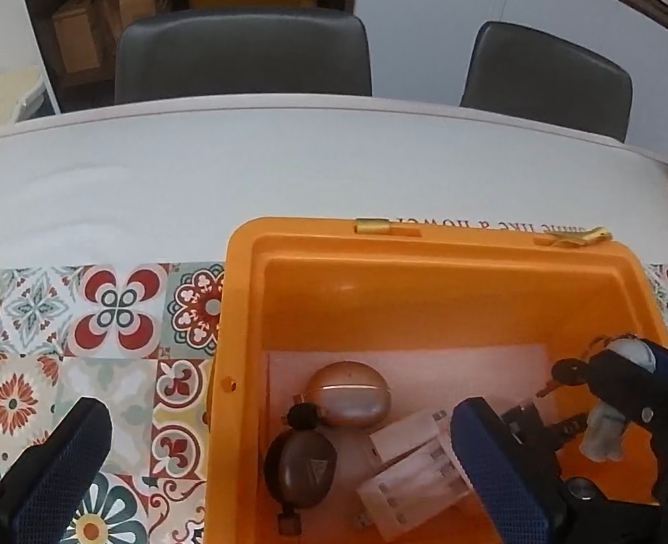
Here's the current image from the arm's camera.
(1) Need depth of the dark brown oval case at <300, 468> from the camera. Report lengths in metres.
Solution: About 0.235 meters.
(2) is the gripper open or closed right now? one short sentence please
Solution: the gripper is open, with its two fingers spread wide apart.
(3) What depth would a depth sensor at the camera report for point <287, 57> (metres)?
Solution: About 0.539 meters.
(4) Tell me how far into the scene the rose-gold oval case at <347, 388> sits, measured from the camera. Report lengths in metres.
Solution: About 0.286 meters.
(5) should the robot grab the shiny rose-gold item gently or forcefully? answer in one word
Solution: gently
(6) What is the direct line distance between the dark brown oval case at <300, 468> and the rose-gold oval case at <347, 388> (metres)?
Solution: About 0.070 meters.
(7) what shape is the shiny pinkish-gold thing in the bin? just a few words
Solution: a rounded oval
